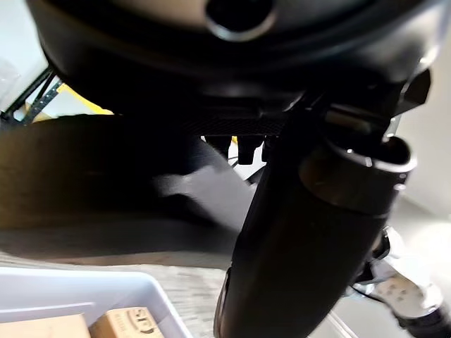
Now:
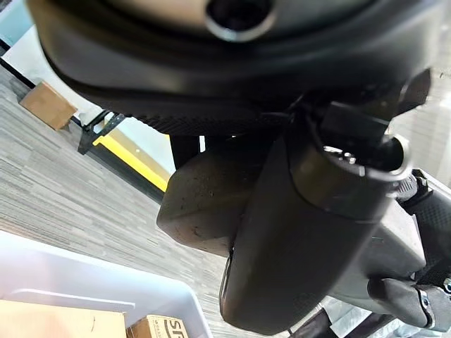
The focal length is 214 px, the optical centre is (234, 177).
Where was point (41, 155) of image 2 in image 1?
out of view
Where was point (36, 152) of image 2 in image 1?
out of view
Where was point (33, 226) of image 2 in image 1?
out of view
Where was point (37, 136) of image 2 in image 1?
out of view
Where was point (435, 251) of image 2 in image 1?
hidden
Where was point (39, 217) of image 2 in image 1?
out of view
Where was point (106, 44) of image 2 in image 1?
on the gripper
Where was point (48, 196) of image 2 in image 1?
out of view
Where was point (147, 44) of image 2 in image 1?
on the gripper
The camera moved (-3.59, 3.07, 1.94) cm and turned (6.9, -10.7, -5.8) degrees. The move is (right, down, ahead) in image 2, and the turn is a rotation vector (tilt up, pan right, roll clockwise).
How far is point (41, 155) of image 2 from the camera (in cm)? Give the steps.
Match in image 1: out of view, so can't triangulate
Depth by eye ≈ 111.6 cm
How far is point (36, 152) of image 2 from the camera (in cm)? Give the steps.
Match in image 1: out of view, so can't triangulate
Depth by eye ≈ 109.2 cm
